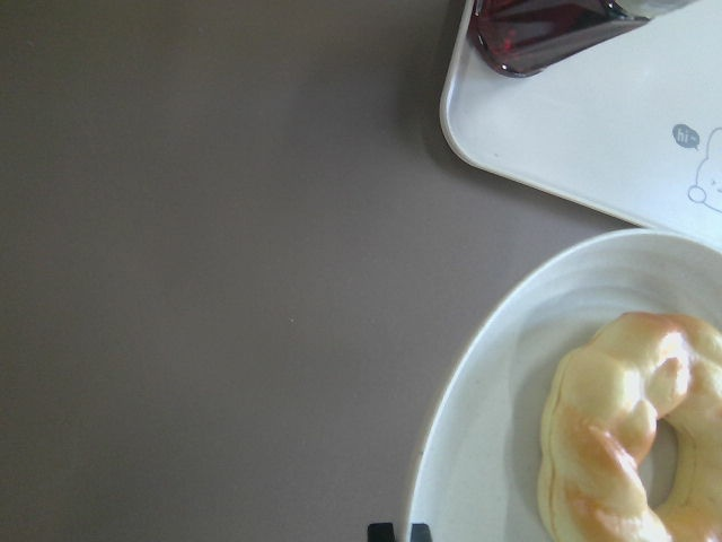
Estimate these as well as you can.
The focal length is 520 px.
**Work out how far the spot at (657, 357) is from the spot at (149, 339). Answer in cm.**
23.0 cm.

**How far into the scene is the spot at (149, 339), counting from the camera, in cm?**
27.2 cm.

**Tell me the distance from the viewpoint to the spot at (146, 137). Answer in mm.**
268 mm.

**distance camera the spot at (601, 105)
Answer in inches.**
14.3 in.

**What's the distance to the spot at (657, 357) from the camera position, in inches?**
6.9 in.

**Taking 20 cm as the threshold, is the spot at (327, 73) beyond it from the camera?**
Yes.

